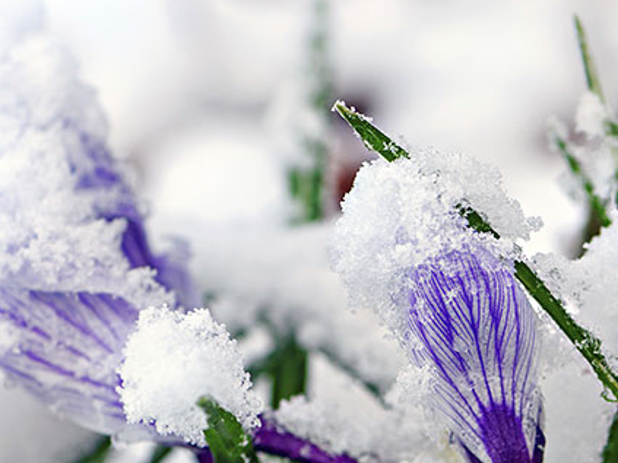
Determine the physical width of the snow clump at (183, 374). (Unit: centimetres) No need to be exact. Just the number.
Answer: 2
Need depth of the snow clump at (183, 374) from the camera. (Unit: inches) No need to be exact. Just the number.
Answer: 8
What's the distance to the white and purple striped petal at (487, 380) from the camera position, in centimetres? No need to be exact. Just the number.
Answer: 21
